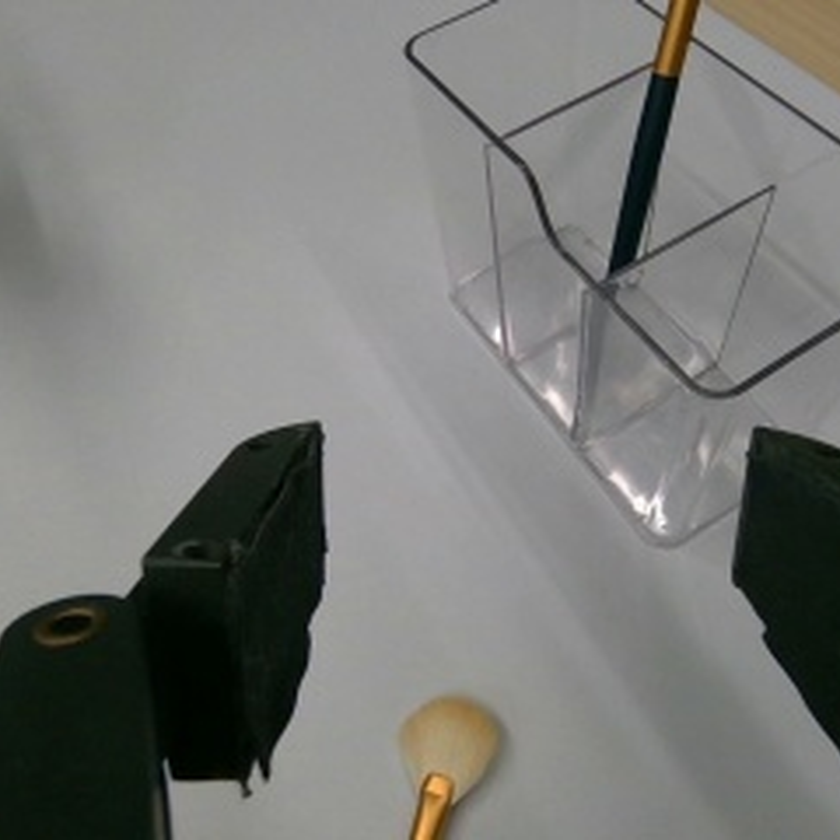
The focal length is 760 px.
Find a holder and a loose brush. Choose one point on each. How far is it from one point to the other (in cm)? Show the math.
Holder: at (698, 264), depth ≈ 19.5 cm
Loose brush: at (449, 750), depth ≈ 20.2 cm
Offset across the image ≈ 14.3 cm
Depth offset = 20.2 - 19.5 = 0.7 cm
Total distance = √(offset across the image² + depth offset²) = √(14.3² + 0.7²) = 14.3 cm
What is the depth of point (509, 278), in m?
0.216
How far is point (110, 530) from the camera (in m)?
0.252
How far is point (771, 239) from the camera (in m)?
0.201
